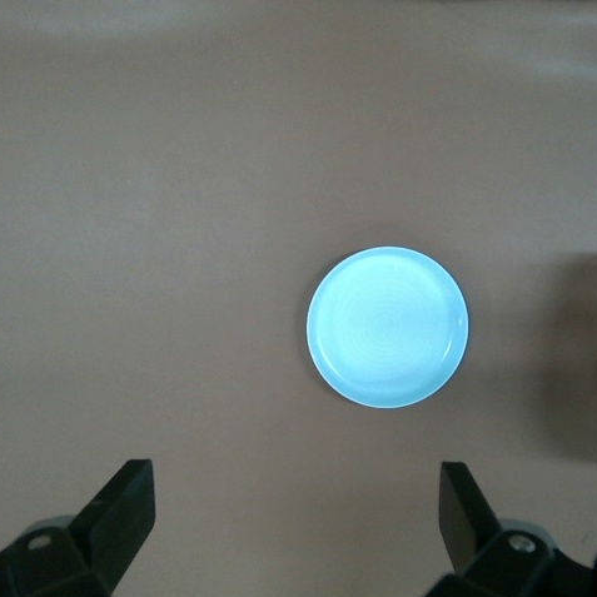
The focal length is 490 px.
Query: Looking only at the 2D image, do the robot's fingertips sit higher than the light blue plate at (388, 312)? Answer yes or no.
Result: No
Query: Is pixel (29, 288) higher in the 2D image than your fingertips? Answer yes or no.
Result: Yes
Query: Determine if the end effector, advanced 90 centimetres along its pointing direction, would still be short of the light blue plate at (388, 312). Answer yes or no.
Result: No
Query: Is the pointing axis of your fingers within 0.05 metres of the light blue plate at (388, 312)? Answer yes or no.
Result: No
